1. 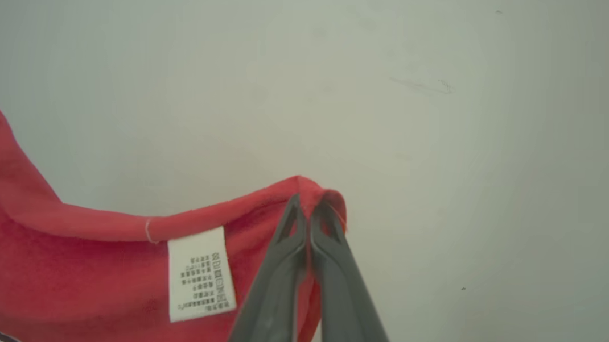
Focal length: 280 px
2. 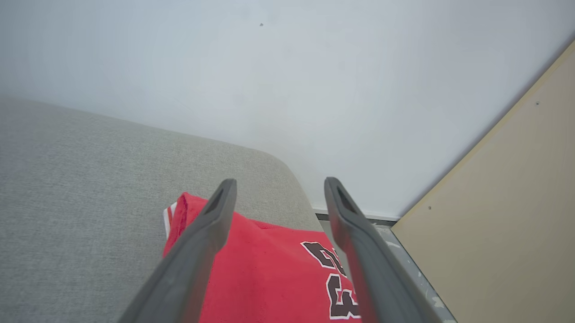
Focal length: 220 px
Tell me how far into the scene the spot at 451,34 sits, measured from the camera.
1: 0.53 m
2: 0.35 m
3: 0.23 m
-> 1
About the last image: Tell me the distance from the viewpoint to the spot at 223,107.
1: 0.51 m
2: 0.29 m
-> 1
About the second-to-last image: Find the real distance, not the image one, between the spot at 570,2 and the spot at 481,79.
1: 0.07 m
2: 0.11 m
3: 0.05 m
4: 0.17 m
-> 4
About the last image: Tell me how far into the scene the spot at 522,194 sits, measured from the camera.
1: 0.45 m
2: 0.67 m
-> 2
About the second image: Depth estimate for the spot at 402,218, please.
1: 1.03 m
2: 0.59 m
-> 1
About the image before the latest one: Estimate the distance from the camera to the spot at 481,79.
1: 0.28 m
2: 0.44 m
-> 2
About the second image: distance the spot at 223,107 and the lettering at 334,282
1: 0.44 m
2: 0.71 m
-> 1
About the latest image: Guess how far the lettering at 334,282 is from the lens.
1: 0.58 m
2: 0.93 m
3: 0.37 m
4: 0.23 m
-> 4
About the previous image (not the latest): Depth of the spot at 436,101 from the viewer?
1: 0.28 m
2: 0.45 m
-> 2
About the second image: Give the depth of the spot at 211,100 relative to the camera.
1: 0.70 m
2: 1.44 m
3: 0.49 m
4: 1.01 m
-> 3
